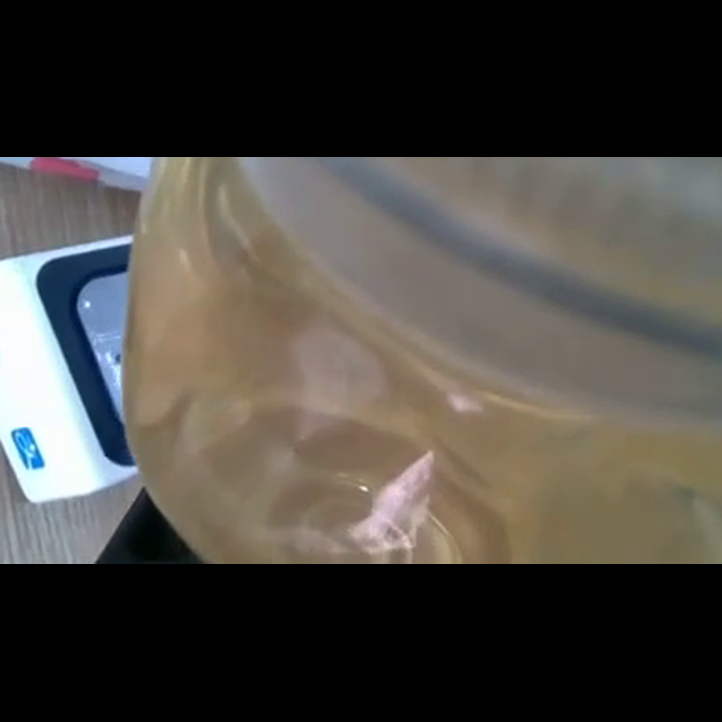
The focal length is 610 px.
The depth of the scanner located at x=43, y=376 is 22.1 centimetres.
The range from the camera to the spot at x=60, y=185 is 29.0 centimetres.
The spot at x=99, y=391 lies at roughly 23.0 centimetres from the camera.
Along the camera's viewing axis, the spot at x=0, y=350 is 22.6 centimetres out.
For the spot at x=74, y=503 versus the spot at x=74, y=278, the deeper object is the spot at x=74, y=503.
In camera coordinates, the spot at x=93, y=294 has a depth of 23.5 centimetres.
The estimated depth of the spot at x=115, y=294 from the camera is 24.2 centimetres.
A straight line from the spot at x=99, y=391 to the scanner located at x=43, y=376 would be 2.0 centimetres long.
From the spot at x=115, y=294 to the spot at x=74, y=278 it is 1.7 centimetres.
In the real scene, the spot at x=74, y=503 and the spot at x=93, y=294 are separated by 9.9 centimetres, point to point.
